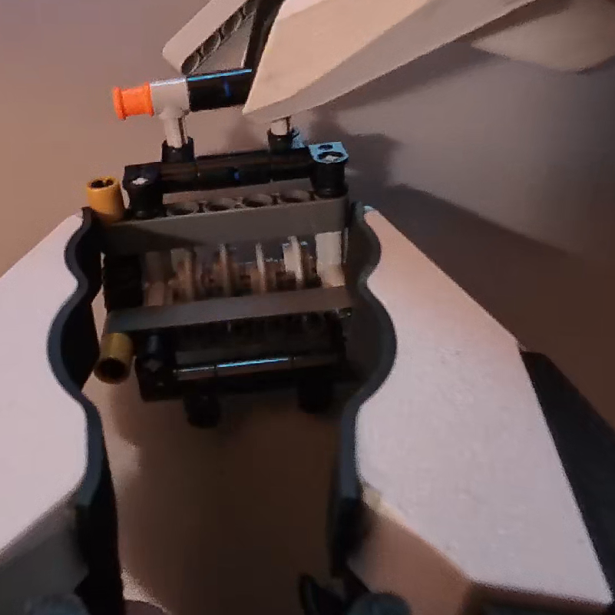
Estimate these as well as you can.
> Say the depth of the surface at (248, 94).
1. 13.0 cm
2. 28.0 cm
1.
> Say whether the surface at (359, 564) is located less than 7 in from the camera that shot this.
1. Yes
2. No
1.
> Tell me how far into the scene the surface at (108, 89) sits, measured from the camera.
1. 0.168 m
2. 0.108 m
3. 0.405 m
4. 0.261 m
1.
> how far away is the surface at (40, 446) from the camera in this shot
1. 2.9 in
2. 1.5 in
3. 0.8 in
1.
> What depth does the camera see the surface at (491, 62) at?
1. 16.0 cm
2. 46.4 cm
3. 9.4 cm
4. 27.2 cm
1.
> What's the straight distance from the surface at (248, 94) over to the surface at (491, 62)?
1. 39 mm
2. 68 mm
2.
